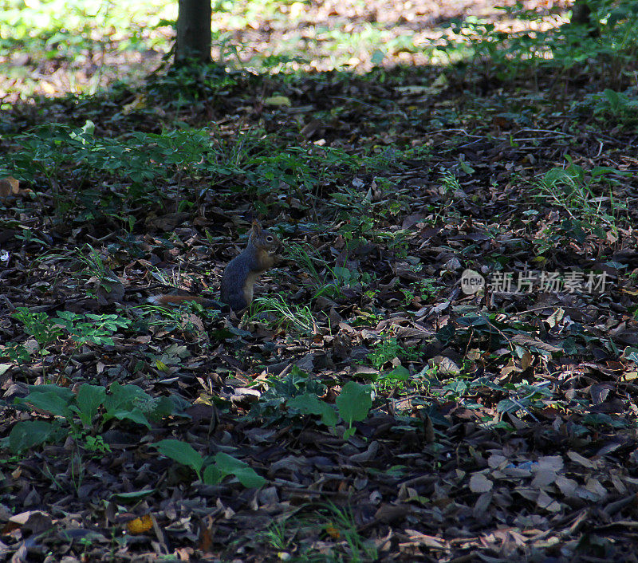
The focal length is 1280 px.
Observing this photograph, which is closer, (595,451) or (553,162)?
(595,451)

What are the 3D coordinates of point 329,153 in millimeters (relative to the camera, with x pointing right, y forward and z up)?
(93, 11023, 1104)

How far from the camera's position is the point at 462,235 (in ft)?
34.2

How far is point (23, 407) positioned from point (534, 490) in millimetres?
2605

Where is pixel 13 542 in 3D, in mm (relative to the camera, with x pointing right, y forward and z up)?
(-1225, 5117, -1046)

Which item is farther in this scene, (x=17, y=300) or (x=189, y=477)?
(x=17, y=300)

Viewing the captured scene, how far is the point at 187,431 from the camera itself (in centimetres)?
629

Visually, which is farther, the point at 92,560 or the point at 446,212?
the point at 446,212

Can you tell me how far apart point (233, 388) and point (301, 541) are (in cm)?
205

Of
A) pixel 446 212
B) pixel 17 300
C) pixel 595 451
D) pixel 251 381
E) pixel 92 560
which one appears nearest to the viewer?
pixel 92 560

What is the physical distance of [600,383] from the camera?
705 cm

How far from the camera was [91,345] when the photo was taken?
7.84 metres

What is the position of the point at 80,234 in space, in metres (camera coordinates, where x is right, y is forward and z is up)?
(-1.99, 10.68, 0.40)

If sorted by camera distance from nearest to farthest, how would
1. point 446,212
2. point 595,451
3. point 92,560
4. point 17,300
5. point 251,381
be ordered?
point 92,560, point 595,451, point 251,381, point 17,300, point 446,212

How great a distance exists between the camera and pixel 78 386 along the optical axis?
6.99m

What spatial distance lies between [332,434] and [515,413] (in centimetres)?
97

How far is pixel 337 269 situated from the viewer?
29.9 ft

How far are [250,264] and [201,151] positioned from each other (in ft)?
6.03

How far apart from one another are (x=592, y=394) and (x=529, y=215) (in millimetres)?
4023

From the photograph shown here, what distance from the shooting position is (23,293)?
9.12 m

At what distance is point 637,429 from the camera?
632cm

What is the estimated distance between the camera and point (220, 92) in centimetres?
1549

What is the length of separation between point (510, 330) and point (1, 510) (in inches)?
138
